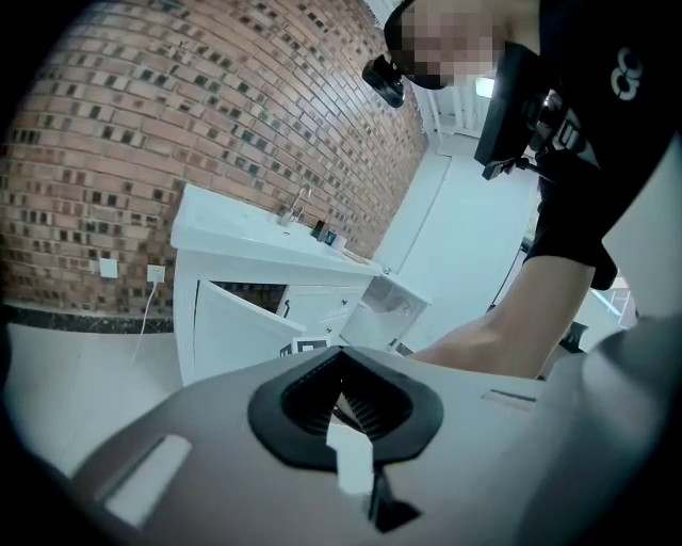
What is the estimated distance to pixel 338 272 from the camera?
28.39 inches

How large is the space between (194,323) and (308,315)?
1.538ft

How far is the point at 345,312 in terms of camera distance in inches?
40.68

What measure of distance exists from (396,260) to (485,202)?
1.19 m

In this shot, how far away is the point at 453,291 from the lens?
144.8 centimetres

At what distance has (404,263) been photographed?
5.821 feet

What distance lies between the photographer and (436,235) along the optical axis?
158.9 centimetres

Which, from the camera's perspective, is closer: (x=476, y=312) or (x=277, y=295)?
(x=277, y=295)

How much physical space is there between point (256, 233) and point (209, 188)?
301 mm

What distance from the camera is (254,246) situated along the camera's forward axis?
0.34 m

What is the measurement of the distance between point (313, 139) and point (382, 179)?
0.82 metres

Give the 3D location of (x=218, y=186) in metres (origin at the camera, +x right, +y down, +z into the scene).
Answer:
(-0.543, -0.372, 0.567)

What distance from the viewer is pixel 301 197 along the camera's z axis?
908 mm

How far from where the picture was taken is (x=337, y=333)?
1120 millimetres

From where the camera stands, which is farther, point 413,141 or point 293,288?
point 413,141

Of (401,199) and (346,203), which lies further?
(401,199)

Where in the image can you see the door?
(240, 325)

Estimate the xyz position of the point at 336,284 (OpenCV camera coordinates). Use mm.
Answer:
(-23, 70, 761)
